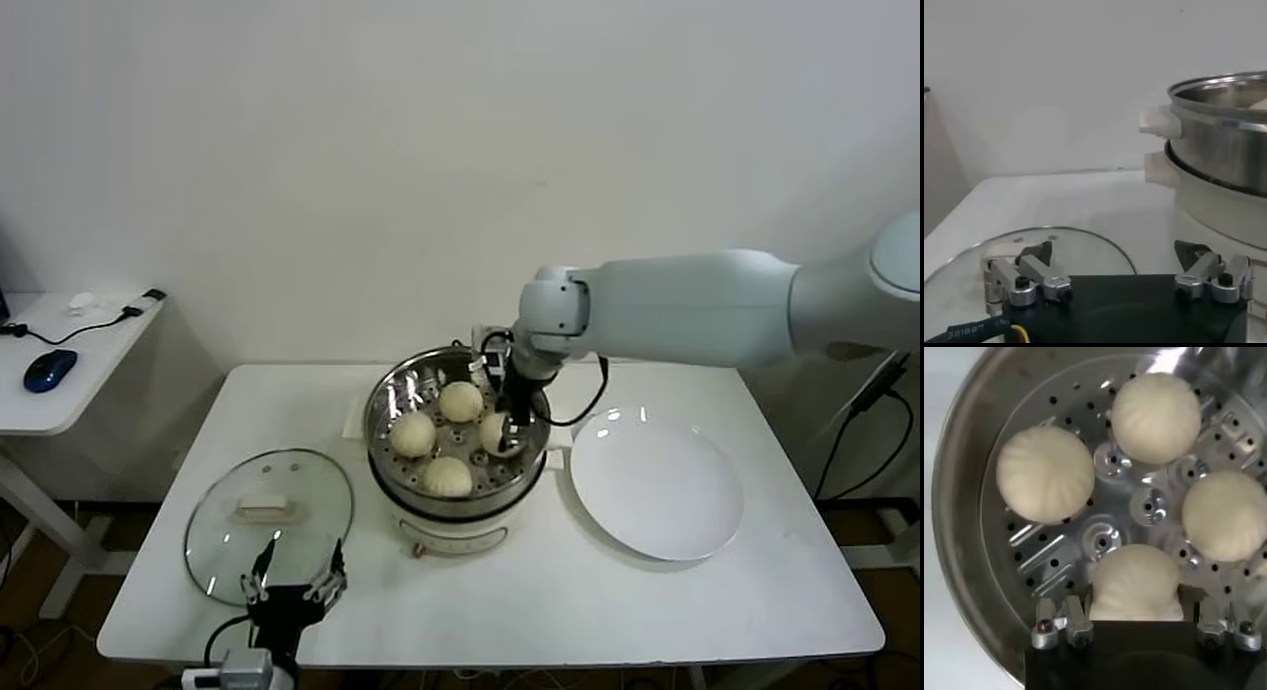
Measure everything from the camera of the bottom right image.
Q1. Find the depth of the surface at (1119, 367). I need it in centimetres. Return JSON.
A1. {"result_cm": 27.7}

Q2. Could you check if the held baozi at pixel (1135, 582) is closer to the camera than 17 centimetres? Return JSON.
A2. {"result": false}

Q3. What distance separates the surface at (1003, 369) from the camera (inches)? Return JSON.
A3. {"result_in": 8.3}

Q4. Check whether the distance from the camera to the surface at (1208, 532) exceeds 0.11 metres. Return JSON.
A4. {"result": true}

